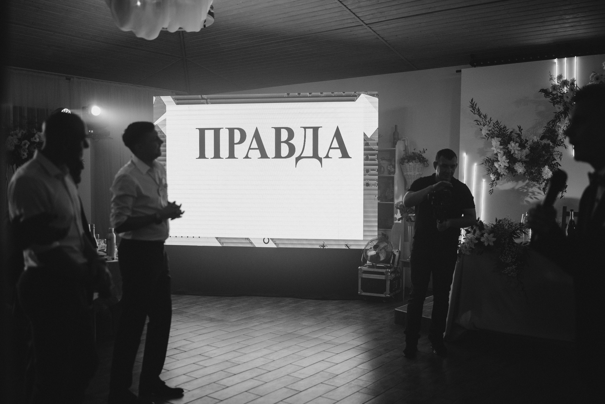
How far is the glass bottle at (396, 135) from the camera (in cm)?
772.1
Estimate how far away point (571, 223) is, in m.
5.470
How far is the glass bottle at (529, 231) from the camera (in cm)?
556.4
